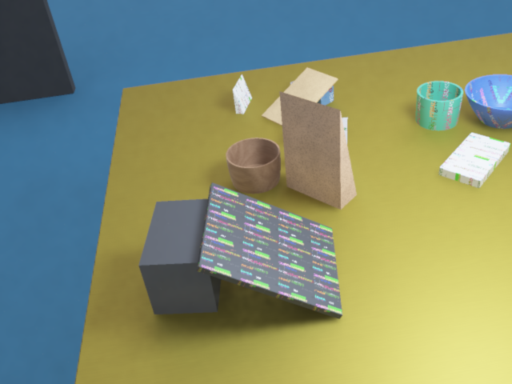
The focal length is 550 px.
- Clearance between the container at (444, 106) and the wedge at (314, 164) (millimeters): 238
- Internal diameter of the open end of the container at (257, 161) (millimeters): 86
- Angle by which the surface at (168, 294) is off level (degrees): 90
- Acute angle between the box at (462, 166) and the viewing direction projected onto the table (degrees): 44
